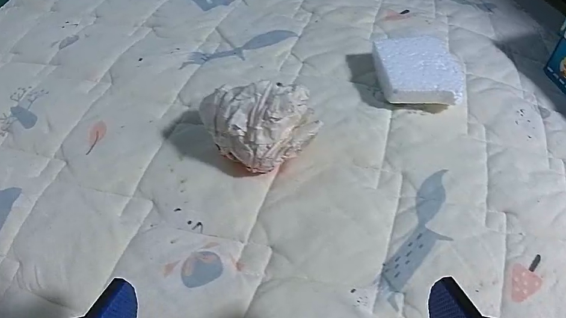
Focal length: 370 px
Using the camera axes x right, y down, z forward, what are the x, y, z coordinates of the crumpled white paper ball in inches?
-0.4, -1.1, 7.6
